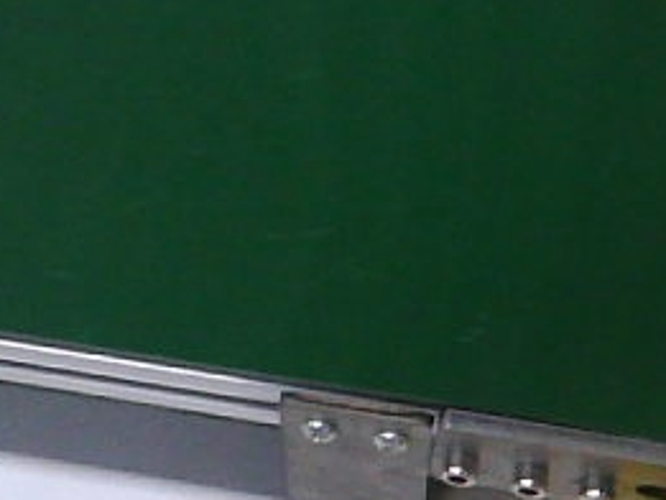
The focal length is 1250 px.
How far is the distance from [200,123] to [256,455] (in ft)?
0.286

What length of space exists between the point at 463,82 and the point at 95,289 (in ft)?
0.334

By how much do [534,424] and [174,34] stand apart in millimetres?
133

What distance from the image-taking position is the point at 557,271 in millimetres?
279

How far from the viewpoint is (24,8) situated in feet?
1.047

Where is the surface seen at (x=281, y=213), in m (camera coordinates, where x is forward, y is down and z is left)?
(0.287, -0.008, 0.012)

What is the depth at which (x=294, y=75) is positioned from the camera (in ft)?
1.011

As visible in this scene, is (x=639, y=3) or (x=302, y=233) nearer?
(x=302, y=233)

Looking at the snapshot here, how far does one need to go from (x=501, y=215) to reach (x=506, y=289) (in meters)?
0.019

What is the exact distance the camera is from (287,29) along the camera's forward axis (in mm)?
315

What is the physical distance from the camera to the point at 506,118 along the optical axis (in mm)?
301

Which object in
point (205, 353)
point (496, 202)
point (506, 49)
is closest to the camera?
point (205, 353)

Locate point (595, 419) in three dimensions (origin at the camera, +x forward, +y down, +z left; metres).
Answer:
(0.260, 0.035, -0.054)

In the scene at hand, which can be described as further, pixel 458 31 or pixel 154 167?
pixel 458 31

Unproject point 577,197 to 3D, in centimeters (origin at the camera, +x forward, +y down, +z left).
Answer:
(28.9, -1.2, -5.6)

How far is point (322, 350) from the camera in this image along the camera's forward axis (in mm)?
269

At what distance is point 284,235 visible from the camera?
284 millimetres

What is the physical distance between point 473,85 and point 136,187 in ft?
0.278

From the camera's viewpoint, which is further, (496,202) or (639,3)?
(639,3)

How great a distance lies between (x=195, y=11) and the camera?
318 mm

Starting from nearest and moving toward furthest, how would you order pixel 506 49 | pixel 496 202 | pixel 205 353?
pixel 205 353, pixel 496 202, pixel 506 49

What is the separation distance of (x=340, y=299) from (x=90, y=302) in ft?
0.181

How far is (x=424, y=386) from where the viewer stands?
0.867 feet
